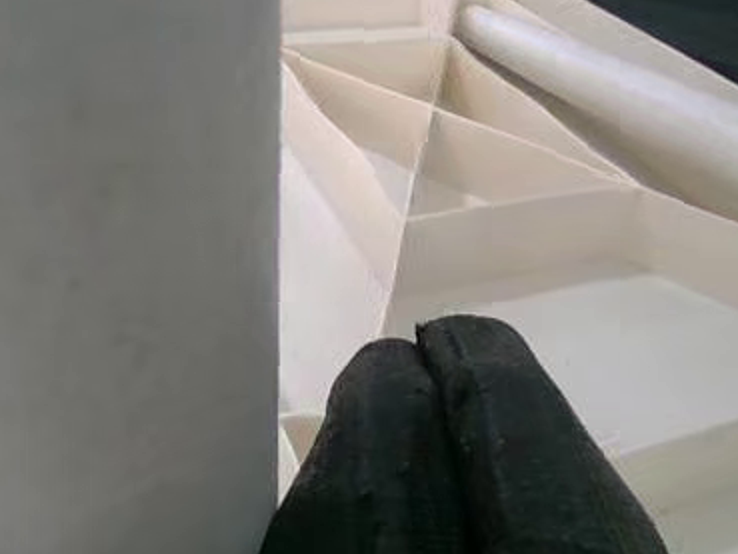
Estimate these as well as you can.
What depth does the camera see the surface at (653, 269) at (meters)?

0.324 meters

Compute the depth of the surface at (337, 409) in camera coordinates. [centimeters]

7.6 centimeters

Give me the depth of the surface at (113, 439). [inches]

2.3 inches

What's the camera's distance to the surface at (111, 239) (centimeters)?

5.5 centimeters

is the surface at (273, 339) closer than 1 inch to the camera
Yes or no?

no

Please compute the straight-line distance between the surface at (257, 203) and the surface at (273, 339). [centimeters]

1.2 centimeters

